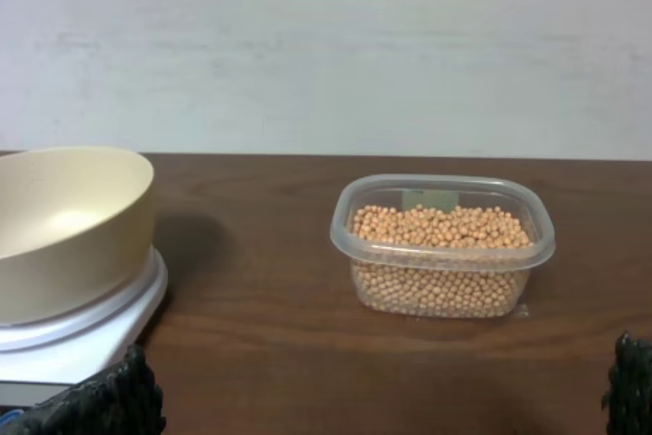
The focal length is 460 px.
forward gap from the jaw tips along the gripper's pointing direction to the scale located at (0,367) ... 0.147m.
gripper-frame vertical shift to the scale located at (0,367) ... Down: 0.124m.
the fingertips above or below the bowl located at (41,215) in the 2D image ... Below.
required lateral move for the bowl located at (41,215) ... Left.
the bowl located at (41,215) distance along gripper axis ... 0.270m.
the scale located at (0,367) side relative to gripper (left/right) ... Left.
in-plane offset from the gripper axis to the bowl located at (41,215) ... Left: 0.275m, down: 0.073m.
